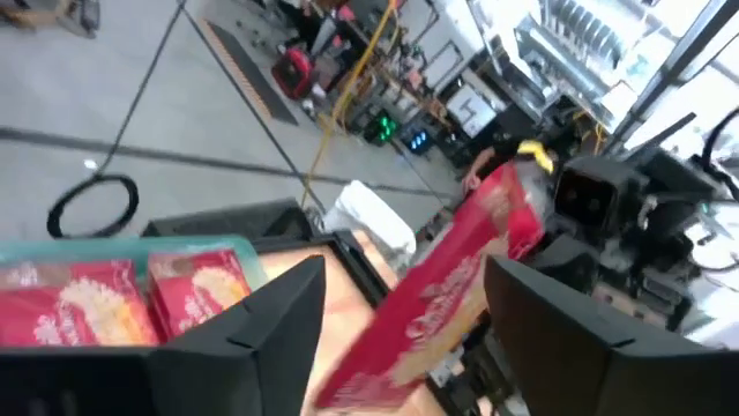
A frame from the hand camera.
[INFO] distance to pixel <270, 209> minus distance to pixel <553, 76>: -3.473 metres
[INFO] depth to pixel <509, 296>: 0.090 metres
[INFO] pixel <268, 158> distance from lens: 2.680 metres
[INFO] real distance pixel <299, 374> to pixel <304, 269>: 0.025 metres
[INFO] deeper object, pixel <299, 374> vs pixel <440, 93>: Pixel <440, 93>
